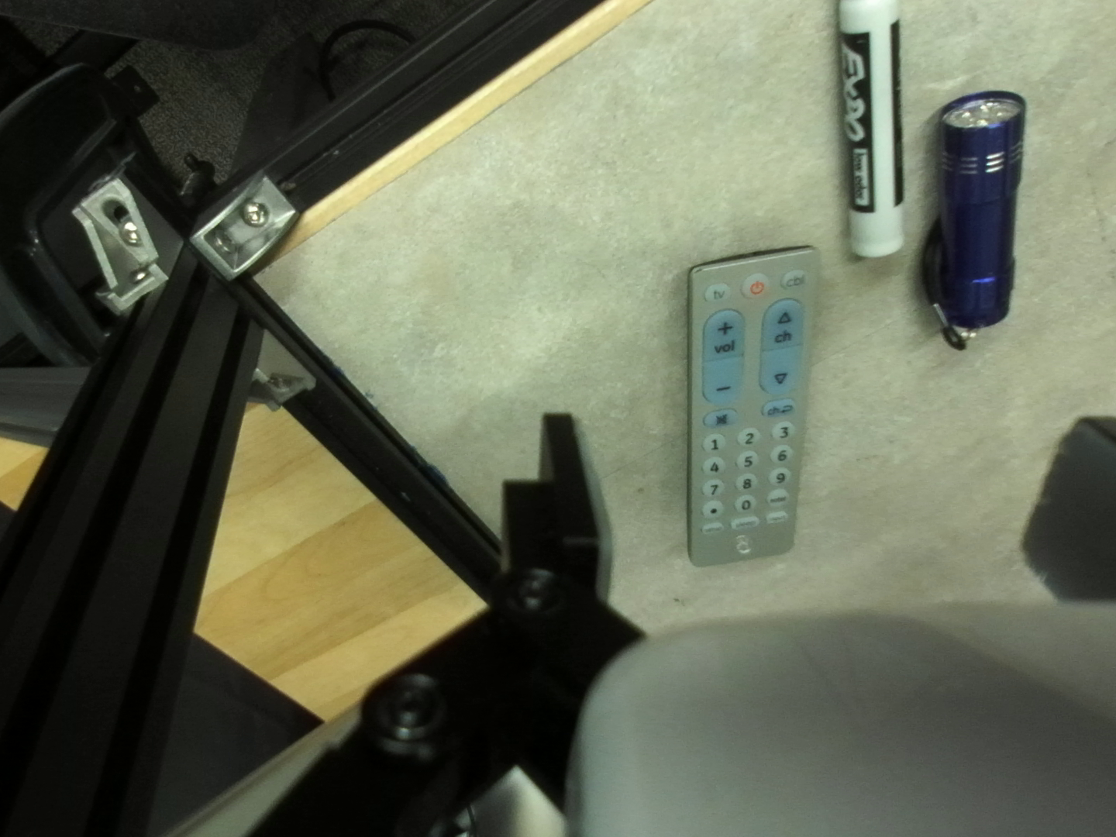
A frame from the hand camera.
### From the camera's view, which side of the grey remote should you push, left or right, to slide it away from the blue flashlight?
right

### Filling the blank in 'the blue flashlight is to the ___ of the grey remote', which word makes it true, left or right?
right

